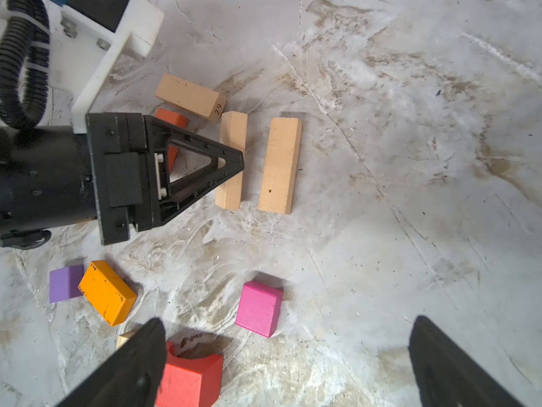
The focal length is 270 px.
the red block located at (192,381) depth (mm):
200
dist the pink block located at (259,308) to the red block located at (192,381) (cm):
7
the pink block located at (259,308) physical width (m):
0.03
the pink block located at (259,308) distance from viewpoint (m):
0.21
